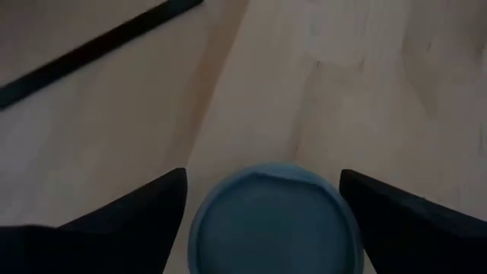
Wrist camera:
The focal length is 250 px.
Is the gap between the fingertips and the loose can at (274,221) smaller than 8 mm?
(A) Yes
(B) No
B
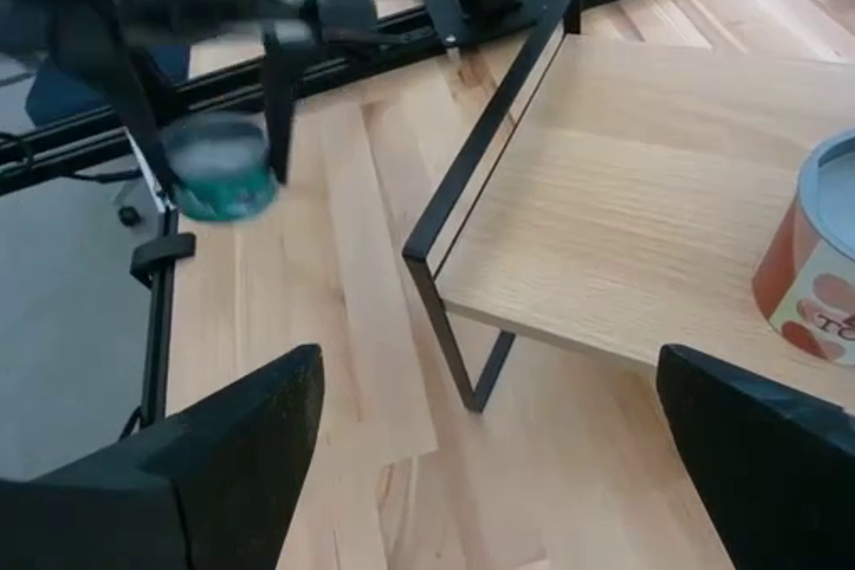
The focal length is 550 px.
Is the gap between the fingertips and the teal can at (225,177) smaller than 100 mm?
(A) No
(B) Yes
A
